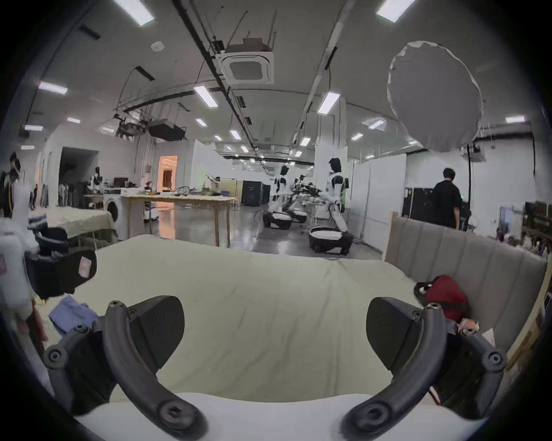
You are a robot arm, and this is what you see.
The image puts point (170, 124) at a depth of 4.84 m.
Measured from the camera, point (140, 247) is 0.86 m away.
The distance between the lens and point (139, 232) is 2.22 m.
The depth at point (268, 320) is 0.46 m.
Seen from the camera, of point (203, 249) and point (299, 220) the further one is point (299, 220).
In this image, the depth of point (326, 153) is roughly 5.55 m.
